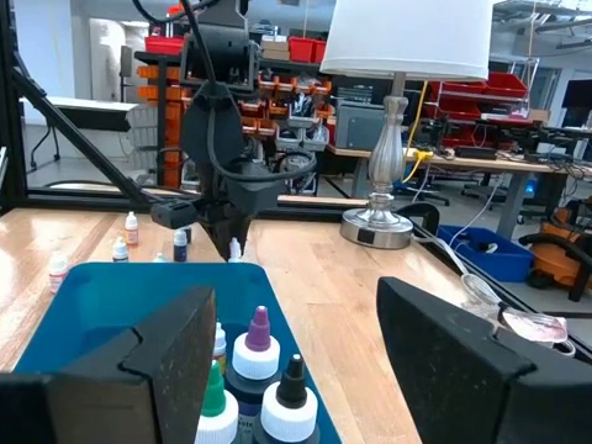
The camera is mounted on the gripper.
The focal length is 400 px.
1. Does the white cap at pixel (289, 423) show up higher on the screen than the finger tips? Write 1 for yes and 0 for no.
0
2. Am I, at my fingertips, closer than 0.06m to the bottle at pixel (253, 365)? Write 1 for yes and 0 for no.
0
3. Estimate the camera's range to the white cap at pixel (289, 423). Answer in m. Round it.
0.19m
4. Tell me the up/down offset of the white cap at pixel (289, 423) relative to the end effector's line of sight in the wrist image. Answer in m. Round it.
0.10m down
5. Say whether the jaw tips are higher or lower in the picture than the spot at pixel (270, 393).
higher
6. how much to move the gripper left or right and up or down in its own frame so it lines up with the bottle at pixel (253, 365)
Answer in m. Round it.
0.01m left, then 0.10m down
